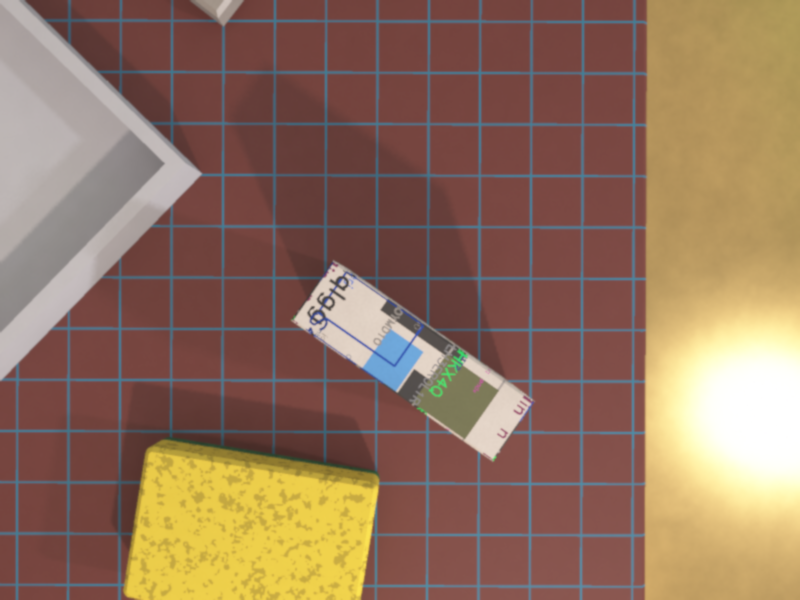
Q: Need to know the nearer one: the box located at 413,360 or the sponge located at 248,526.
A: The box.
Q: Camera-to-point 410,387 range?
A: 275 mm.
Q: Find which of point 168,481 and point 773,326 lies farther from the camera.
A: Point 773,326.
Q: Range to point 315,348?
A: 349 mm.
